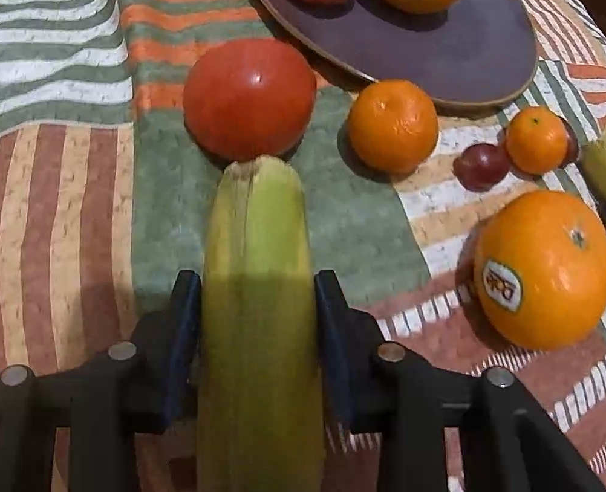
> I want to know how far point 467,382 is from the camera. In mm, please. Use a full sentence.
The camera is separated from point 467,382 by 77 millimeters.
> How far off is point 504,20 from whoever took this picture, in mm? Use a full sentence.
Point 504,20 has a depth from the camera of 193 millimeters.
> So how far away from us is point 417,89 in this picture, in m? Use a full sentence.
In this image, the depth of point 417,89 is roughly 0.133 meters.
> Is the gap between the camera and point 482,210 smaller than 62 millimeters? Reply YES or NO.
NO
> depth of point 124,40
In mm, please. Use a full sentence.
Point 124,40 sits 144 millimeters from the camera.
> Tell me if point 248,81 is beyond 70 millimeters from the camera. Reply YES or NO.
YES
